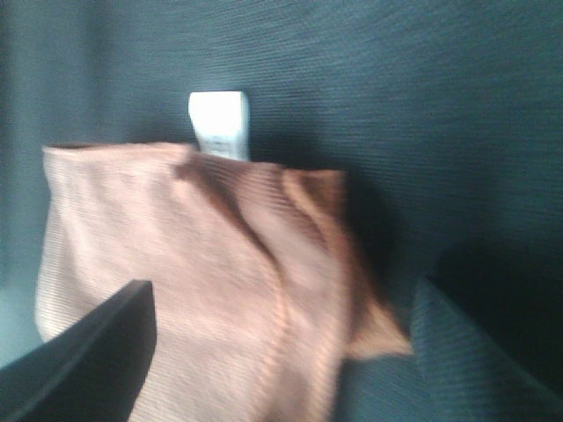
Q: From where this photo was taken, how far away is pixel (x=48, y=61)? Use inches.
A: 11.0 inches or so.
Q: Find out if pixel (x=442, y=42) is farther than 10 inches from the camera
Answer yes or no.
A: No.
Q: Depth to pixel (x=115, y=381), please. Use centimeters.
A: I'd say 9.4 centimeters.
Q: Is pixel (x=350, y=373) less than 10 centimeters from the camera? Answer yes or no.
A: No.
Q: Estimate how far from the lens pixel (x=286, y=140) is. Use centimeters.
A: 15.8 centimeters or so.
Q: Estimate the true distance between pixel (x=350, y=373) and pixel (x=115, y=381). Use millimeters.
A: Close to 84 millimeters.
